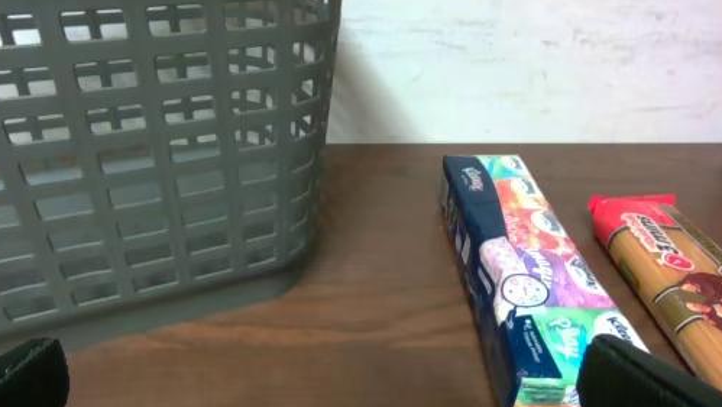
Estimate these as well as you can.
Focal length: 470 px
Question: the container @ <100, 136> or point <0, 65> nearer to camera
Answer: point <0, 65>

Question: How much distance separates the camera from point <57, 343>?
Answer: about 8.9 cm

Question: How far into the scene is point <651, 191>, counting from the camera?
Answer: about 53.4 cm

Question: Is the camera closer to point <240, 315> than to point <547, 313>? (yes/no)
Answer: no

Question: Looking at this photo, is point <656, 343> farther from the camera than point <47, 13>? (yes/no)
Answer: yes

